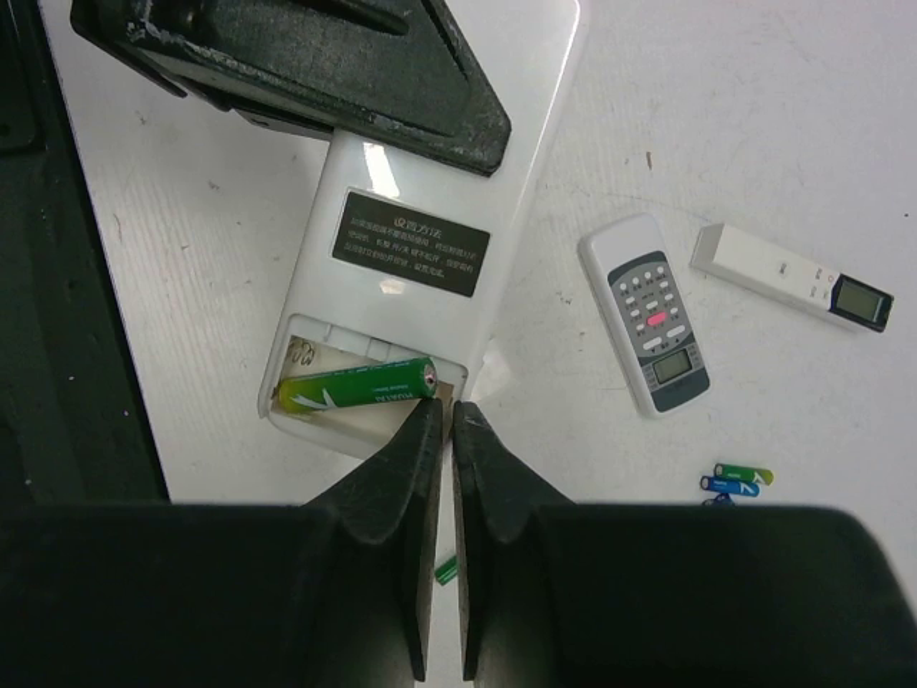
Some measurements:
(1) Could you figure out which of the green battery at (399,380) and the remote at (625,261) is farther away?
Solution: the remote
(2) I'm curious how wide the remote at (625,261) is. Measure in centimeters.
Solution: 5.4 cm
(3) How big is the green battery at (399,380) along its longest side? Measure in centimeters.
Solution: 3.8 cm
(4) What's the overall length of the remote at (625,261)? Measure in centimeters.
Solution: 12.9 cm
